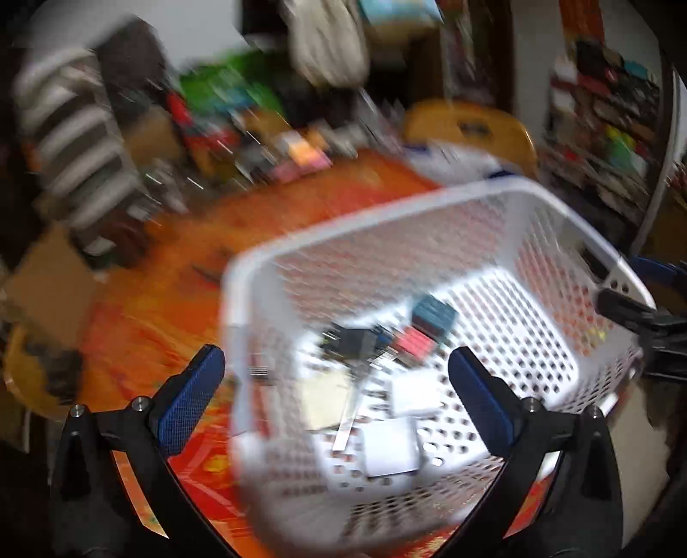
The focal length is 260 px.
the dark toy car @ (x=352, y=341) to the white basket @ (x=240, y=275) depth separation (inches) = 1.9
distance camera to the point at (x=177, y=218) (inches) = 24.0
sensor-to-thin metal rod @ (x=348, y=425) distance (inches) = 8.1
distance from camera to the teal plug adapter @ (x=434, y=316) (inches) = 8.8
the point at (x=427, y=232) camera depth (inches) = 9.6
